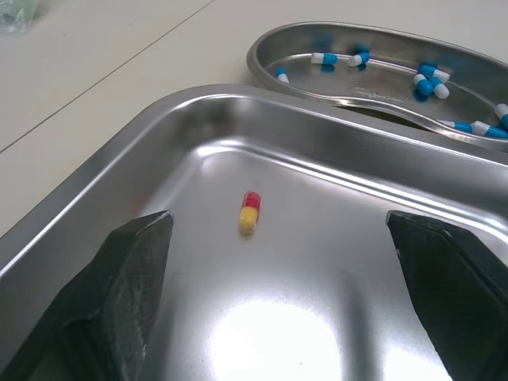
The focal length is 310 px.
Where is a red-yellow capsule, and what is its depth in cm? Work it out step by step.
Position in the image: (249, 213)
Edge pixels: (246, 235), (252, 192)
Span in the image = √((252 - 246)² + (235 - 192)²) = 43 px
Actual span ≈ 2.0 cm
Distance = focal length × actual span / span in the image = 310 × 2.0 / 43 = 14.4 cm
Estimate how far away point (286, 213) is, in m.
0.143
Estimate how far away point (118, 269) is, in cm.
6.3
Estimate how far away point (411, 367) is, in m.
0.104
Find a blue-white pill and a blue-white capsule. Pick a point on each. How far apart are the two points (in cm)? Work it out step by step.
Blue-white pill: at (321, 59), depth ≈ 22.9 cm
Blue-white capsule: at (427, 71), depth ≈ 22.4 cm
Gap across the image ≈ 7.6 cm
Depth gap = 22.9 - 22.4 = 0.5 cm
Distance = √(gap across the image² + depth gap²) = √(7.6² + 0.5²) = 7.6 cm
